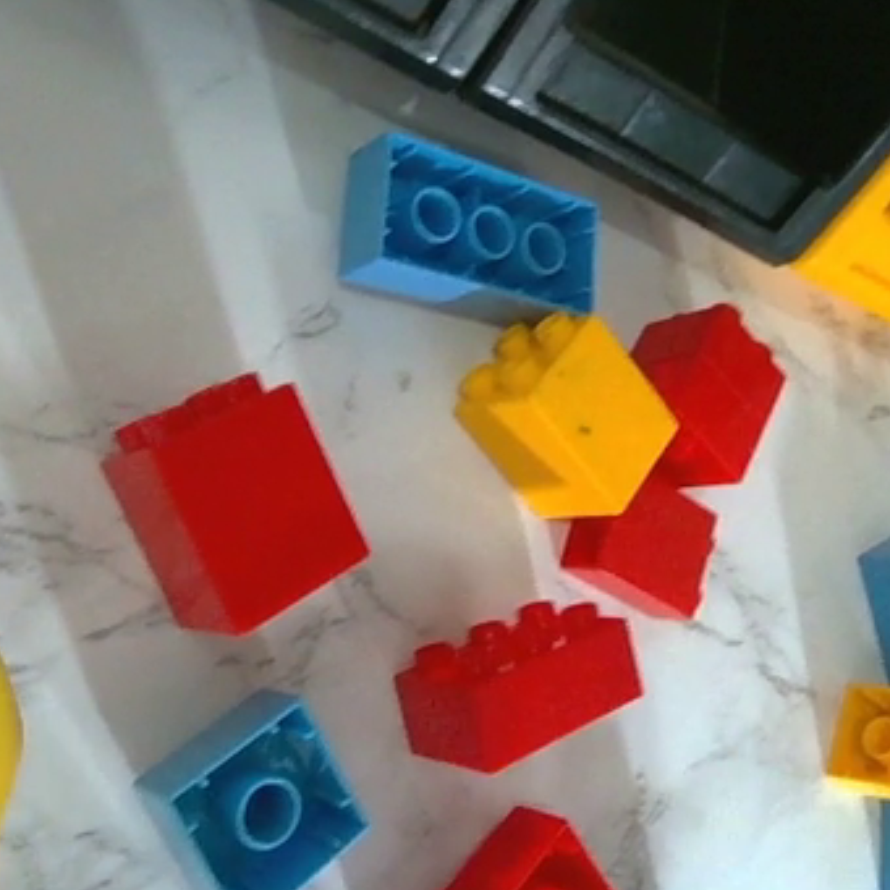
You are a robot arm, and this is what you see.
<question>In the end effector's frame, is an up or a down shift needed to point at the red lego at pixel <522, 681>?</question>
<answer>down</answer>
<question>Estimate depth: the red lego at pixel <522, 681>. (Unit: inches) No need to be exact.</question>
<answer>9</answer>
